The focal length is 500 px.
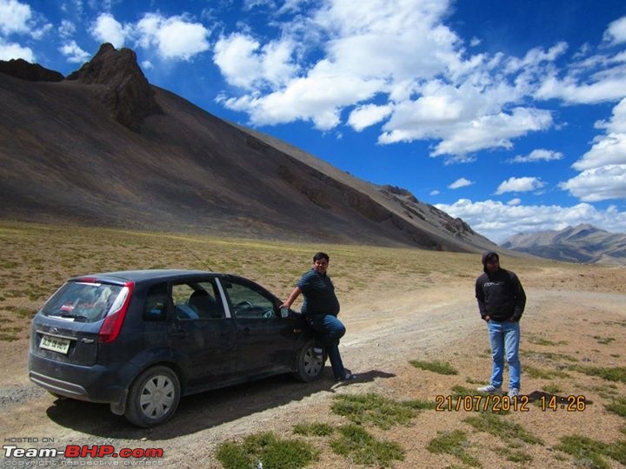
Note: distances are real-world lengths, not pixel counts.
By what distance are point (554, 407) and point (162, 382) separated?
497cm

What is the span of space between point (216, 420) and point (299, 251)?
3837 centimetres

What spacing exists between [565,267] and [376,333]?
2049 inches

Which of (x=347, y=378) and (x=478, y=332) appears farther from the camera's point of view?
(x=478, y=332)

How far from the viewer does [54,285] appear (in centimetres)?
1538

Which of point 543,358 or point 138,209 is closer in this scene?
point 543,358

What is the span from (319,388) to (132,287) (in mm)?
3150

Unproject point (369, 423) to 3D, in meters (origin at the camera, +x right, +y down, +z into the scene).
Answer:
(0.64, 2.17, 5.69)

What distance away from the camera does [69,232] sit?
3478cm

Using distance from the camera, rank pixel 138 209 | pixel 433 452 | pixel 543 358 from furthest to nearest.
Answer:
pixel 138 209, pixel 543 358, pixel 433 452

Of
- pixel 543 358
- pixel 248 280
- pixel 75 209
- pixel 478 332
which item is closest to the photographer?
pixel 248 280

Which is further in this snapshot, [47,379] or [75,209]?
[75,209]

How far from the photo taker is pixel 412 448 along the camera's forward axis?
5066 mm

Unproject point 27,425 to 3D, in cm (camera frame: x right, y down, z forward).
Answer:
(-327, 219, 570)

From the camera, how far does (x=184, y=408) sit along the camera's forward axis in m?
6.37

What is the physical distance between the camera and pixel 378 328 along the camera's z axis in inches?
512

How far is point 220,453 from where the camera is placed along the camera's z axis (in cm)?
475

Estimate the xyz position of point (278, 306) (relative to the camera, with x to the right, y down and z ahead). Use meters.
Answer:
(-0.52, 1.08, 7.45)

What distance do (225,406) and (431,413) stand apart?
2641 millimetres

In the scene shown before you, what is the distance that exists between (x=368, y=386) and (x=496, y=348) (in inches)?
75.3

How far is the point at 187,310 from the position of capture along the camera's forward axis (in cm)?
636

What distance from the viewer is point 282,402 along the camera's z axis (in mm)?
6668

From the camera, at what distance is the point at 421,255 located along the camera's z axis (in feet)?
201
